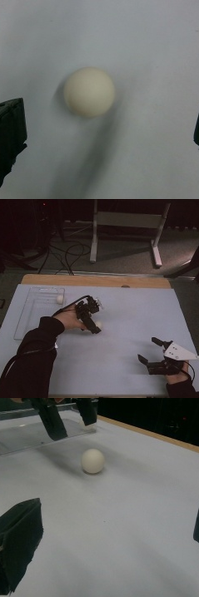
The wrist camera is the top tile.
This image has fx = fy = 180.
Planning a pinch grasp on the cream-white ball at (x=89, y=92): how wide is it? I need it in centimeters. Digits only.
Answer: 4
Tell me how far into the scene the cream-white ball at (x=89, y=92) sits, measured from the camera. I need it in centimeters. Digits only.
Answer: 12
